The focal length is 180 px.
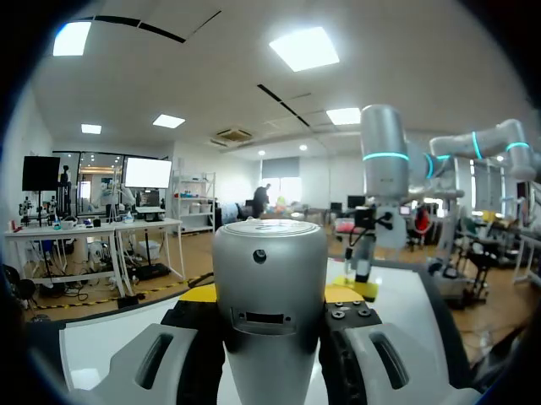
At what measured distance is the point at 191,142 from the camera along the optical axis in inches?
176.36

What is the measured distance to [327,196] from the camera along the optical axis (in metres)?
5.071

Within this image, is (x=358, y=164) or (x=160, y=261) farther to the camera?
(x=358, y=164)

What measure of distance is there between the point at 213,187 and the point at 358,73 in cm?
453.6

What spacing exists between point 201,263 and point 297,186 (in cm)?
375.2

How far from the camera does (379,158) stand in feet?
0.906

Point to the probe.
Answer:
(269,287)

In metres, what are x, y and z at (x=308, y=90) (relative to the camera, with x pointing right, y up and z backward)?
(0.496, 1.751, -2.203)

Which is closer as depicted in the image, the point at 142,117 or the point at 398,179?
the point at 398,179

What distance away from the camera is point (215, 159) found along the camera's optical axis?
5.216m

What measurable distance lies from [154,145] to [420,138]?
7033mm

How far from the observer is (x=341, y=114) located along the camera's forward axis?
275.6 centimetres

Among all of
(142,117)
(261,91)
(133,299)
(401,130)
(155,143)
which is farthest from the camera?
(155,143)

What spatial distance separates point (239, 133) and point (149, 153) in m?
3.085

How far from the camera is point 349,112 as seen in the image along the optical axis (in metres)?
2.639

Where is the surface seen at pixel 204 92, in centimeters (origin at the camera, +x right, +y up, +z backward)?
(-106.2, 178.1, -216.4)

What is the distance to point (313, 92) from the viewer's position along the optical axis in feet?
7.345

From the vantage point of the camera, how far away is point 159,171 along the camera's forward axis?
6.121ft
